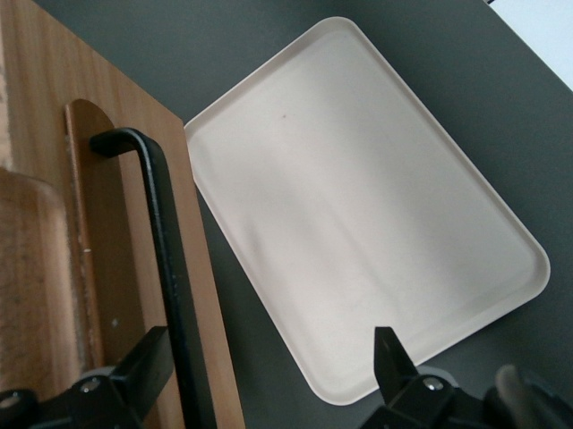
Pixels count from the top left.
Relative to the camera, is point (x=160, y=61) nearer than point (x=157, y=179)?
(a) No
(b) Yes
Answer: (a)
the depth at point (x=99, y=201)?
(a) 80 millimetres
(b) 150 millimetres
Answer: (b)
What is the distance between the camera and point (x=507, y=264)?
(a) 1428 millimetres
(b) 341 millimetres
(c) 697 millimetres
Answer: (b)
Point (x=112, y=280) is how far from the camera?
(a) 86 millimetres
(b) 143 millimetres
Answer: (b)
